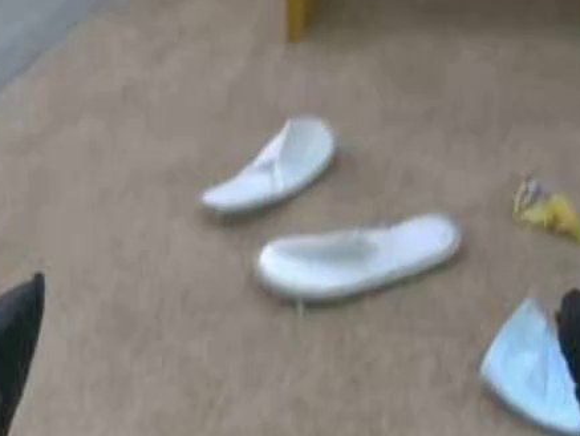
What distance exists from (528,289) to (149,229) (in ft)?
1.572

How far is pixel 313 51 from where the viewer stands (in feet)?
4.495

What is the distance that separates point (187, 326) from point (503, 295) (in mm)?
351

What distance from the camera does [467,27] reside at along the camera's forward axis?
1.422m

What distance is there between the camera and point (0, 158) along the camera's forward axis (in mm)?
1073

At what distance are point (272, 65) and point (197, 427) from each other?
0.801 m

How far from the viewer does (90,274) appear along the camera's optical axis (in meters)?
0.804

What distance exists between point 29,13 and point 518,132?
124.9cm

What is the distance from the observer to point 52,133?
113.6 cm

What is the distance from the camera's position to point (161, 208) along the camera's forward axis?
916 mm

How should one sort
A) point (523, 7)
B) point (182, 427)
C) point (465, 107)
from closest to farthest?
point (182, 427) < point (465, 107) < point (523, 7)

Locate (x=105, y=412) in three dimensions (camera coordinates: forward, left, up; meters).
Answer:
(0.626, 0.180, -0.144)

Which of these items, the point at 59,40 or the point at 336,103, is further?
the point at 59,40

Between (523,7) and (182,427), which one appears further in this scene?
(523,7)

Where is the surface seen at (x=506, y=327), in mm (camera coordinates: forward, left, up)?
(632, -209, -80)

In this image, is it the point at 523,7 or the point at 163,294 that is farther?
the point at 523,7

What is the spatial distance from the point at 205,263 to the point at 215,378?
17.3 cm

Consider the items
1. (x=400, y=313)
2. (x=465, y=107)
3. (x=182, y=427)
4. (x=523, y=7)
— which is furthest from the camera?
(x=523, y=7)

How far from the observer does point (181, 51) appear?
141.4 centimetres

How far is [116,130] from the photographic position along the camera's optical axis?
112.2 centimetres

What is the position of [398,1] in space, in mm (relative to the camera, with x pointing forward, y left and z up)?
(1598, -258, 374)

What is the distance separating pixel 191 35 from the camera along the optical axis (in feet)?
4.885

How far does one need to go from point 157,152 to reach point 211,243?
10.08 inches
